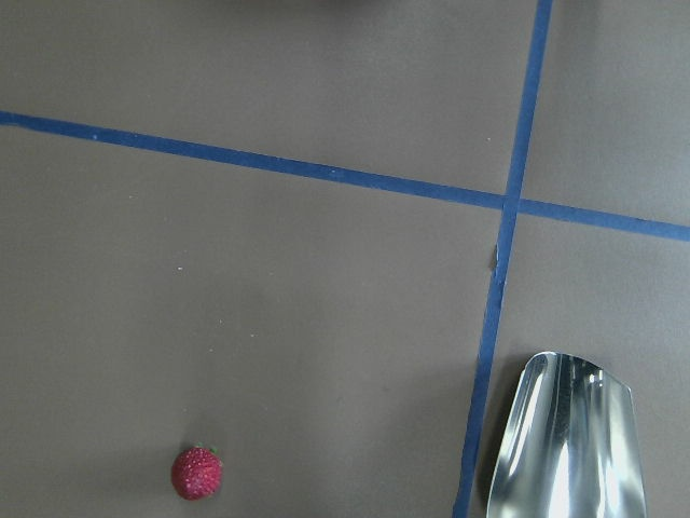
The spot at 55,86 has a depth from the camera of 34.0 centimeters.
As far as I can tell, the spot at 556,89 is 33.9 centimeters from the camera.
From the spot at 610,487 to the spot at 55,86 it is 45.0 centimeters.
In camera coordinates, the spot at 249,201 has a depth of 33.8 centimeters.
Seen from the camera, the spot at 418,189 lies at a depth of 33.8 centimeters.
